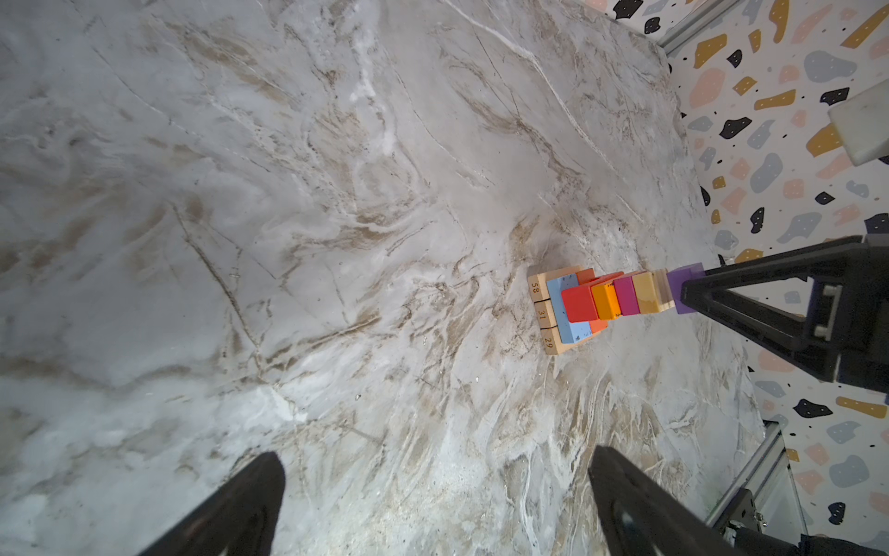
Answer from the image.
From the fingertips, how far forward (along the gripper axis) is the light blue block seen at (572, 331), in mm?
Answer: 190 millimetres.
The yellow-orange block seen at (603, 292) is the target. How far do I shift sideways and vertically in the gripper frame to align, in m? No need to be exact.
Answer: Right 0.14 metres, then down 0.03 metres.
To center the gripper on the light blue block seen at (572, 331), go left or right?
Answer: Right.
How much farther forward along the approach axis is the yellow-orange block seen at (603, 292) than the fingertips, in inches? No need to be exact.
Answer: 7 inches.
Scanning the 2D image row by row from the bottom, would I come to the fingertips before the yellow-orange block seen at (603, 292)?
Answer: Yes.
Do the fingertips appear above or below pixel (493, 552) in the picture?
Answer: Above.
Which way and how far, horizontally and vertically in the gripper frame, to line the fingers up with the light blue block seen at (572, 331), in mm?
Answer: Right 128 millimetres, then down 80 millimetres.
